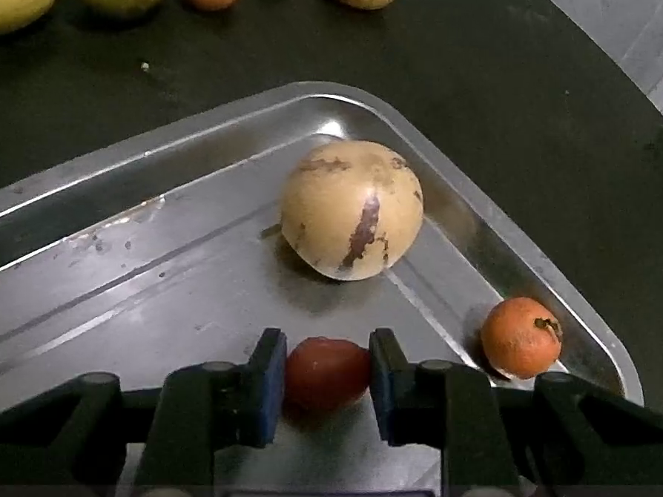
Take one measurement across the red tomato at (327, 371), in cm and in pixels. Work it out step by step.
True size ≈ 2.2 cm
Edges: (327, 338), (327, 411)
Size in pixels = 411 - 338 = 73 px
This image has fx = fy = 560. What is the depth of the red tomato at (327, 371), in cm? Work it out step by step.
Distance from the camera = focal length * true size / size in pixels = 560 * 2.2 / 73 = 16.9 cm
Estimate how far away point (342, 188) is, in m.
0.178
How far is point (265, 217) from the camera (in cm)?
21.1
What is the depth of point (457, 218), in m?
0.231
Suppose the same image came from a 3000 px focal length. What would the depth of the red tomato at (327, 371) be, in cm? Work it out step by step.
Distance from the camera = focal length * true size / size in pixels = 3000 * 2.2 / 73 = 90.4 cm
